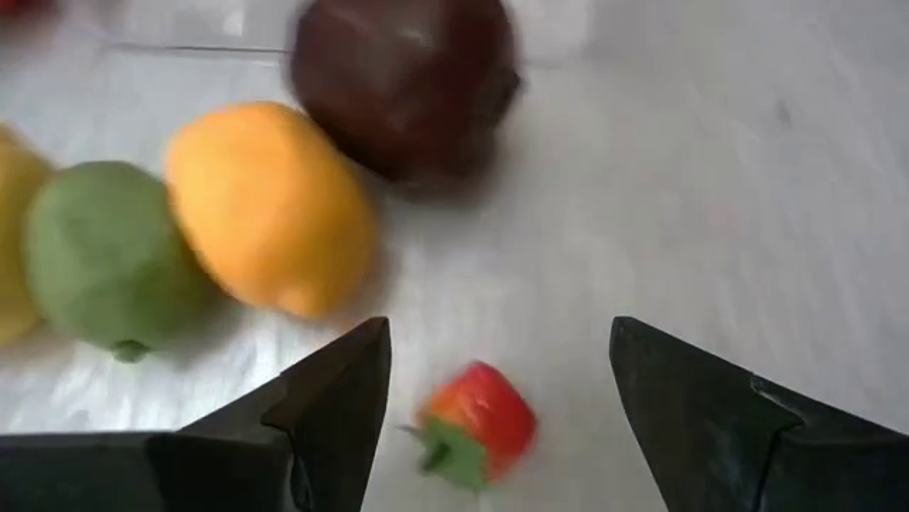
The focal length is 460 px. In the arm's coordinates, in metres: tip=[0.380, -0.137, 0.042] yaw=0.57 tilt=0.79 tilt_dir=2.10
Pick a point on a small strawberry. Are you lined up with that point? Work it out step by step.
Small strawberry: at (473, 423)
Where the gripper would land if lowered vertically: (491, 365)
Gap right in the picture ≈ -0.005 m
Gap up in the picture ≈ -0.016 m
Picture right, in the arm's axes = (cos(yaw), sin(yaw)) = (cos(0.57), sin(0.57)) = (0.842, 0.540)
Picture up, in the arm's axes = (-sin(yaw), cos(yaw)) = (-0.540, 0.842)
Move = gap right * picture right + gap up * picture up = -0.005 * (0.842, 0.540) + (-0.016) * (-0.540, 0.842) = (0.004, -0.016) m
Goal = tip + move = (0.380, -0.137) + (0.004, -0.016) = (0.384, -0.153) m
Length of the move = sqrt(0.004^2 + (-0.016)^2) = 0.016 m
Lined up (within 0.02 m)? 0.016 < 0.02, so yes
